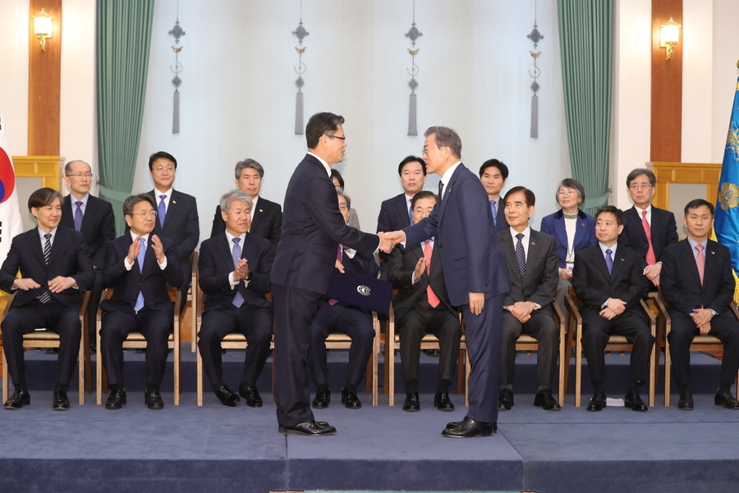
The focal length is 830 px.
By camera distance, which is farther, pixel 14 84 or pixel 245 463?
pixel 14 84

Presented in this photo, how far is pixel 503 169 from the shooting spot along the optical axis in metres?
6.04

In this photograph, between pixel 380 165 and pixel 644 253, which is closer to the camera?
pixel 644 253

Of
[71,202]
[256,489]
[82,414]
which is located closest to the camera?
[256,489]

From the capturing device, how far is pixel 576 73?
7.61 meters

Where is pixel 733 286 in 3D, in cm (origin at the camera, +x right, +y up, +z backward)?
(232, -25, -527)

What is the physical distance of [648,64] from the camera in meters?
7.53

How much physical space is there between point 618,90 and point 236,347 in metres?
4.51

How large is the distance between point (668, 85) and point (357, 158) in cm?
291

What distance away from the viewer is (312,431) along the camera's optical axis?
406cm

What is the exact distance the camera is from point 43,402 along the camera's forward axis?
4.92 m

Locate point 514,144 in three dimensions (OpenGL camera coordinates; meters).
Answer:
(1.37, 0.97, -7.80)

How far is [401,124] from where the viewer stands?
7.77 m

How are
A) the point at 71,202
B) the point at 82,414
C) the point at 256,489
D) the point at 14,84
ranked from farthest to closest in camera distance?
the point at 14,84 → the point at 71,202 → the point at 82,414 → the point at 256,489

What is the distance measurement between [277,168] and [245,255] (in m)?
2.53

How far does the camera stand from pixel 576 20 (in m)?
7.59

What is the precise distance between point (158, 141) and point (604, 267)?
431 centimetres

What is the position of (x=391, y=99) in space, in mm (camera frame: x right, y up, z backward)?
(205, 1385, -7770)

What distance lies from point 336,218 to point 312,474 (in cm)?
118

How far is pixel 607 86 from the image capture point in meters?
7.56

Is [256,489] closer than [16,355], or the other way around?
[256,489]

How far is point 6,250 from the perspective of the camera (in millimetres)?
5871

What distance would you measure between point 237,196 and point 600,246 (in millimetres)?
2366
